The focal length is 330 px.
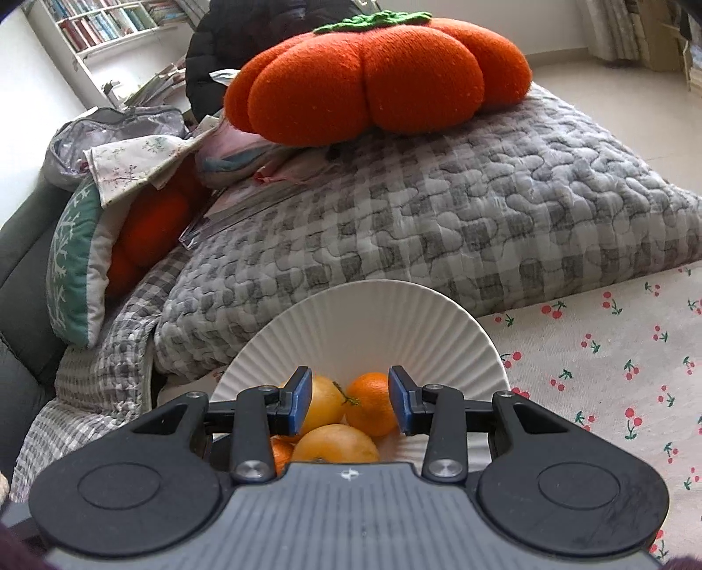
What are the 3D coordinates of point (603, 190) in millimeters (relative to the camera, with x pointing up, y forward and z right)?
(72, 162, 173)

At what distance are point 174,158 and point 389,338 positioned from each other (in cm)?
41.7

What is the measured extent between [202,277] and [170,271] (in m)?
0.17

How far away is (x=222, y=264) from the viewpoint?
0.31 m

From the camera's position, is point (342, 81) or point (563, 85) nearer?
point (342, 81)

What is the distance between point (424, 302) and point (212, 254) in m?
0.25

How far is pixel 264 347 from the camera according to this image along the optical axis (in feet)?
0.81

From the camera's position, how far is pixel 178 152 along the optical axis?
40.5cm

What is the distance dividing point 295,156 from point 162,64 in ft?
6.12

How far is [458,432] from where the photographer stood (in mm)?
70

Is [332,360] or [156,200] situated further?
[156,200]

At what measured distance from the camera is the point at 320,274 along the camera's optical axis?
0.810ft

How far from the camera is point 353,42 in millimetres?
239

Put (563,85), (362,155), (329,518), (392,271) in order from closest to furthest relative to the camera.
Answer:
(329,518) → (392,271) → (362,155) → (563,85)

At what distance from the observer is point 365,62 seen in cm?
22.9

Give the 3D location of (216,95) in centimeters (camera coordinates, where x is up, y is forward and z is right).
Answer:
(60.0, 77.7, -39.1)

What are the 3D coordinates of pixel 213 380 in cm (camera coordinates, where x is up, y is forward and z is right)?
(-8.5, 30.7, -13.8)

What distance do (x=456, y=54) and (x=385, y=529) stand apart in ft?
1.01

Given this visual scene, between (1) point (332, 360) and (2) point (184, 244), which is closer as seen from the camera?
(1) point (332, 360)

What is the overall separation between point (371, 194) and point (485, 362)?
0.17 meters

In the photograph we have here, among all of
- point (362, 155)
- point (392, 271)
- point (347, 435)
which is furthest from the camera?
point (362, 155)

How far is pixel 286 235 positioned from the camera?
28.4 centimetres

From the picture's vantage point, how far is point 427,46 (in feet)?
0.69
